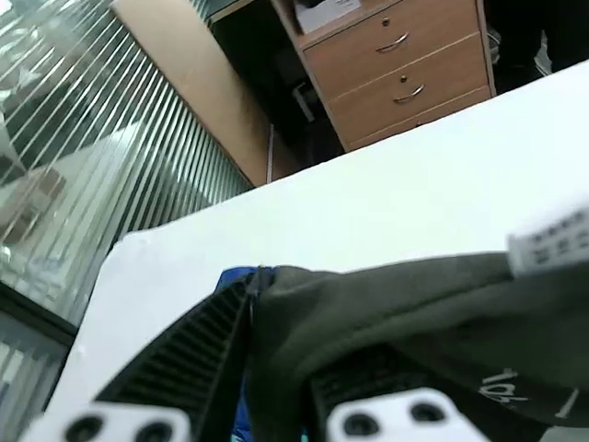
the point at (x=570, y=94) distance from lens (mm): 504
the point at (x=514, y=68) vs the point at (x=358, y=155) depth delta (mm): 1091
Euclidean the point at (x=224, y=247)–the point at (x=514, y=68) (mm): 1622
the point at (x=315, y=116) depth from viewpoint (mm): 2134
depth to the point at (x=210, y=63) (mm): 1417
camera depth of the point at (x=86, y=363) (mm): 569
depth to the point at (x=224, y=247) (mm): 605
